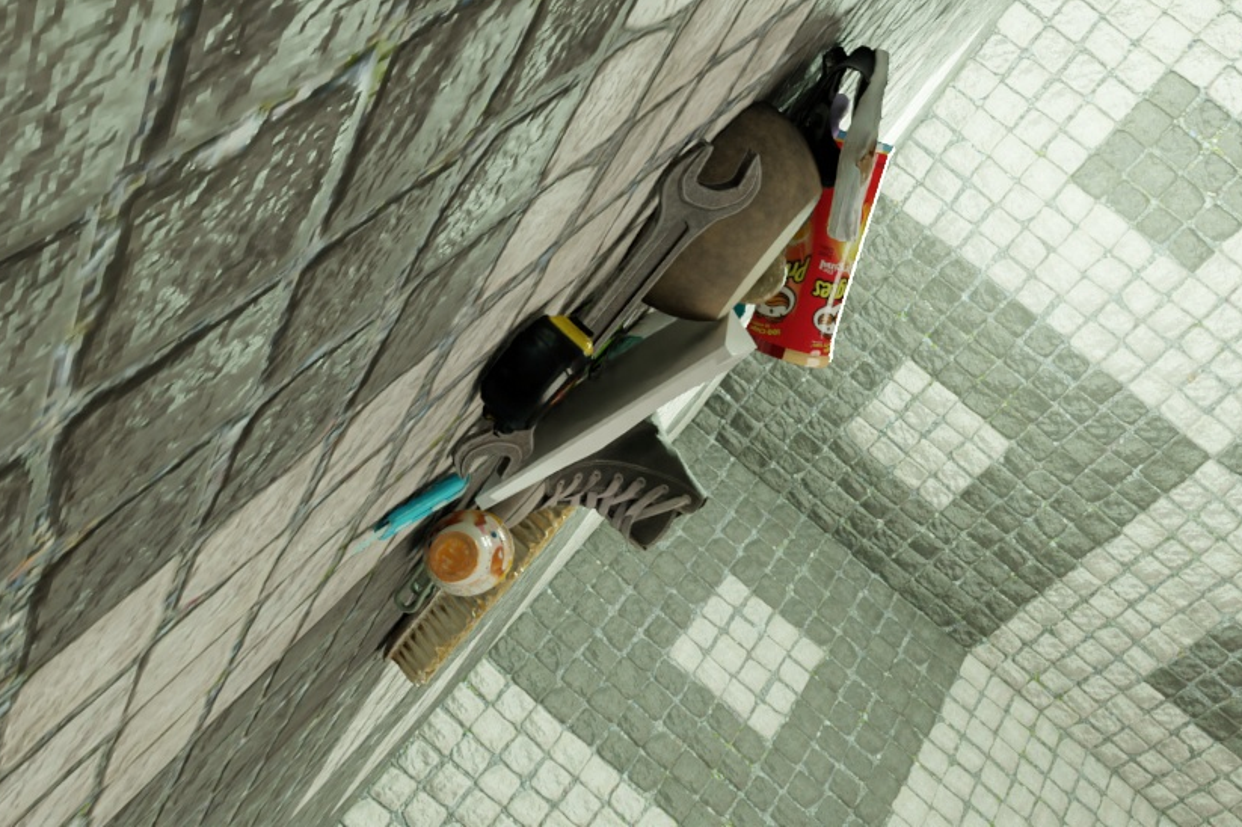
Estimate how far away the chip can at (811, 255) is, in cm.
128.1
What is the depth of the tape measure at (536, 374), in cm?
78.7
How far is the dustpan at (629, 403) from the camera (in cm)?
101.1
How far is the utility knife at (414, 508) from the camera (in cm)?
84.6
